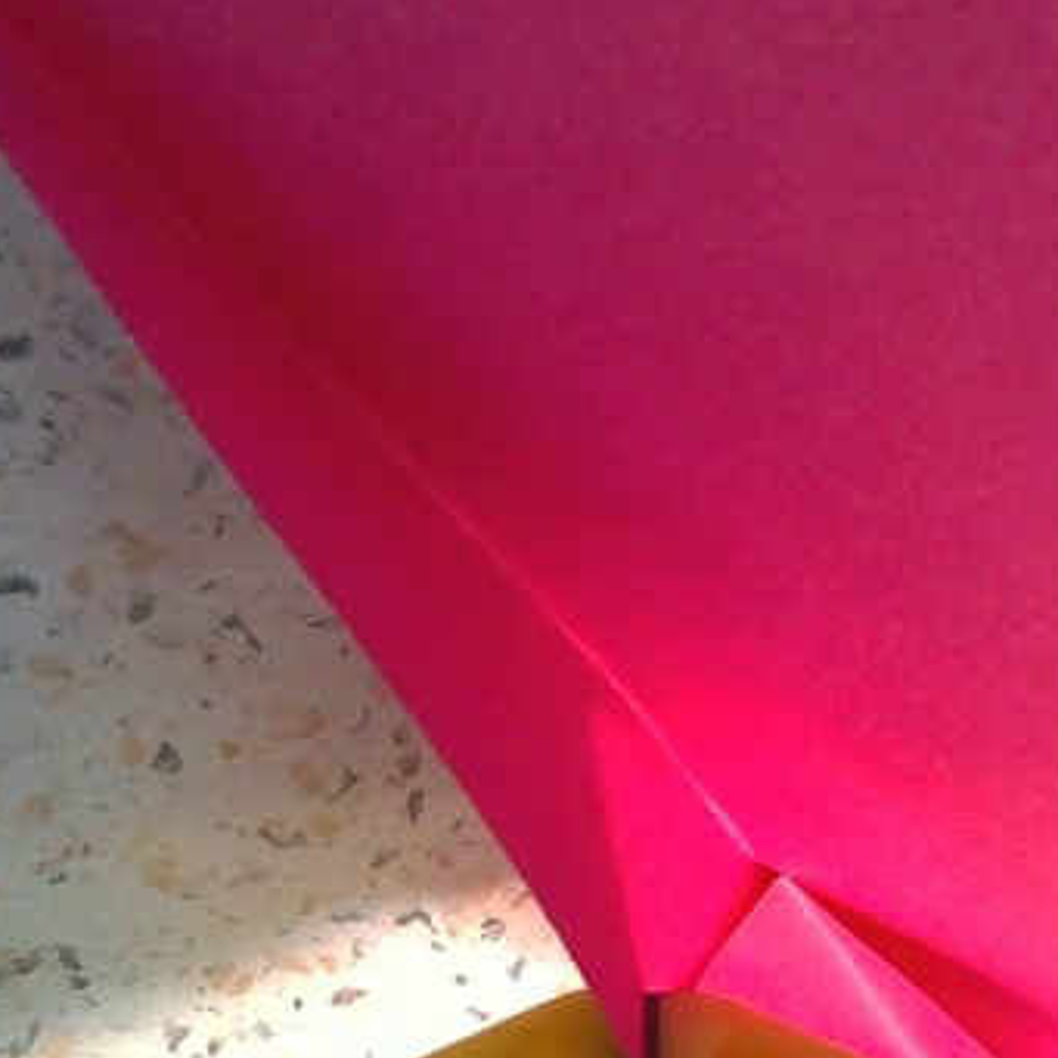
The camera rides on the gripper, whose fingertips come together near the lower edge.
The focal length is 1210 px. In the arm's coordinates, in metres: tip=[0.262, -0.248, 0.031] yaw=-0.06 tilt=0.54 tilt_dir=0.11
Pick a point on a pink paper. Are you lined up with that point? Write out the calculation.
Pink paper: at (910, 380)
Spot straight below the gripper: (523, 907)
Gap right in the image ≈ 0.035 m
Gap up in the image ≈ 0.046 m
Image right, in the arm's axes = (cos(yaw), sin(yaw)) = (cos(-0.06), sin(-0.06)) = (0.998, -0.060)
Image up, in the arm's axes = (-sin(yaw), cos(yaw)) = (0.060, 0.998)
Move = gap right × image right + gap up × image up = 0.035 × (0.998, -0.060) + 0.046 × (0.060, 0.998) = (0.038, 0.044) m
Target = tip + move = (0.262, -0.248) + (0.038, 0.044) = (0.300, -0.204) m
Length of the move = √(0.038² + 0.044²) = 0.058 m
Lined up (within 0.02 m)? 0.058 ≥ 0.02, so no
